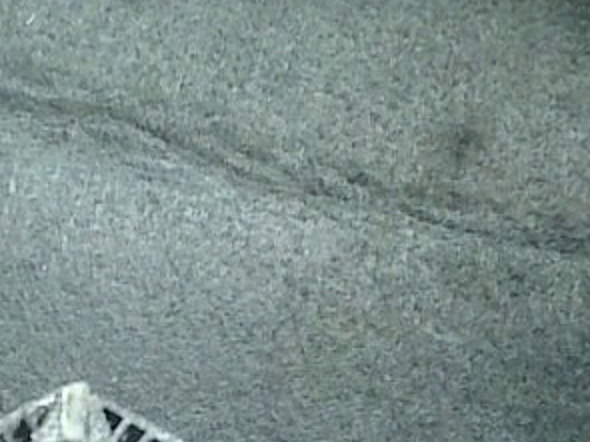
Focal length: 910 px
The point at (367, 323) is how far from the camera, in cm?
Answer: About 17.8 cm
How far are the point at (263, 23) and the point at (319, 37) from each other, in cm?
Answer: About 1.3 cm
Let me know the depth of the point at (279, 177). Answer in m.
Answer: About 0.186 m
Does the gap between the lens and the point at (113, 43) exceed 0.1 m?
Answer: Yep
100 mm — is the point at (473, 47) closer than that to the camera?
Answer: Nope
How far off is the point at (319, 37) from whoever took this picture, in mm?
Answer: About 206 mm
